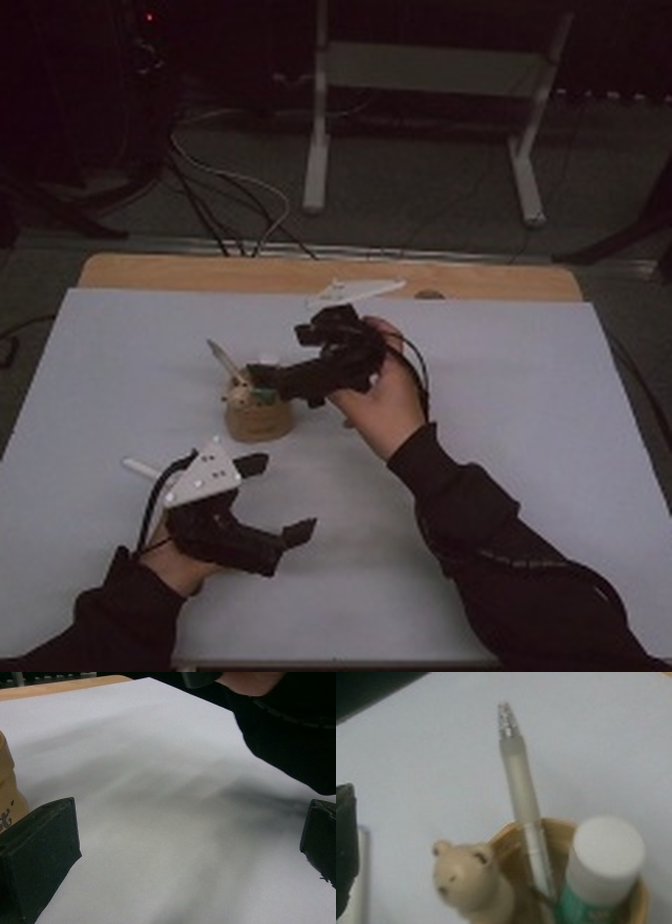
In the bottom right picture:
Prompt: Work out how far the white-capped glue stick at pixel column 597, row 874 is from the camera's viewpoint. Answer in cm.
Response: That's 14.4 cm.

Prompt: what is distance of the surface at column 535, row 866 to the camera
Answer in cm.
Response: I'd estimate 18.7 cm.

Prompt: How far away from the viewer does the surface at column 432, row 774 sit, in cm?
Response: I'd estimate 33.5 cm.

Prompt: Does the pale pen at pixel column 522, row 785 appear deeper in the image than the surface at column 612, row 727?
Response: Nope.

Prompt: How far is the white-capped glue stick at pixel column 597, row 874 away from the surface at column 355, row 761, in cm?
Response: I get 28.4 cm.

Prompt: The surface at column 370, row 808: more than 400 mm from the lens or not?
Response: Nope.

